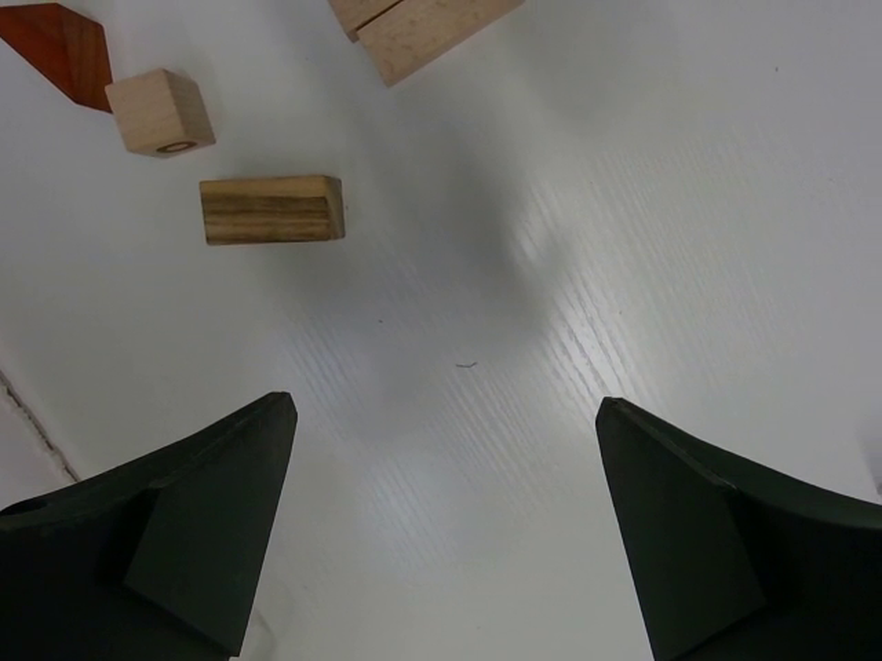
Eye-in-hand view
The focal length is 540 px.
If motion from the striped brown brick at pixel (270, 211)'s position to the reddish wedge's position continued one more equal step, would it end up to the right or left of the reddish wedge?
left
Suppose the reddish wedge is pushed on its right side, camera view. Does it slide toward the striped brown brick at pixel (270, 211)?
no
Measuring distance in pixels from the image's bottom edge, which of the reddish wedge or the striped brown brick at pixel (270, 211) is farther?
the reddish wedge
